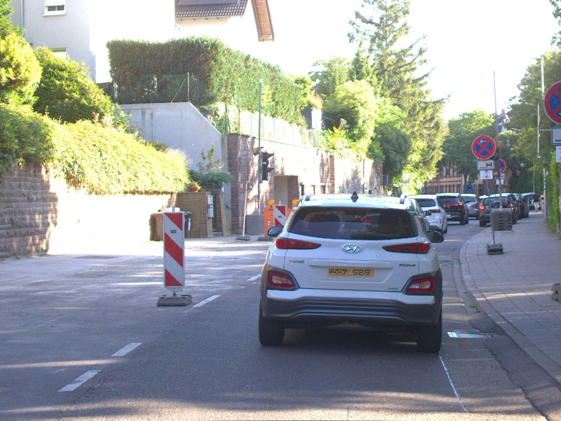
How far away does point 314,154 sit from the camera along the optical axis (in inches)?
2284

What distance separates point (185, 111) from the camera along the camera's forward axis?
4679 centimetres

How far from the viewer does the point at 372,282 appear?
36.1 ft

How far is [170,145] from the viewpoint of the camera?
45.0 m

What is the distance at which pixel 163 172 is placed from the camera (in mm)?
37663

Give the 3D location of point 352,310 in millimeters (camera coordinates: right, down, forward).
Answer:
(659, 906, 10989)

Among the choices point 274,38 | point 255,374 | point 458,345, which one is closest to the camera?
point 255,374

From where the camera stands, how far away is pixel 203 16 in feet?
222

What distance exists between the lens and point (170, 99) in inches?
1883

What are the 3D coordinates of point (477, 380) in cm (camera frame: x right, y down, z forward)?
(170, 146, 1036)

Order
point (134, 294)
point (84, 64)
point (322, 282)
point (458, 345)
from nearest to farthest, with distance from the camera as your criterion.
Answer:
point (322, 282) < point (458, 345) < point (134, 294) < point (84, 64)

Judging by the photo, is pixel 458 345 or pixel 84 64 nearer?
pixel 458 345

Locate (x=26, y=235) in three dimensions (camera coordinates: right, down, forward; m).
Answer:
(-5.82, 0.58, 27.57)

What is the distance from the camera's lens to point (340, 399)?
9.21 metres

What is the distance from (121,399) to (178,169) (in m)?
30.9

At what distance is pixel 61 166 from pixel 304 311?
1958 cm

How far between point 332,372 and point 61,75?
36.6m

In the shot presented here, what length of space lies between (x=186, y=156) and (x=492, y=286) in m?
23.1

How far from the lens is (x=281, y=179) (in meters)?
51.5

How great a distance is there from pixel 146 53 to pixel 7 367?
125ft

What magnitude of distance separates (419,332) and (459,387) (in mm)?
1397

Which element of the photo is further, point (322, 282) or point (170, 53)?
point (170, 53)

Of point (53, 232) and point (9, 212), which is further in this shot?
point (53, 232)
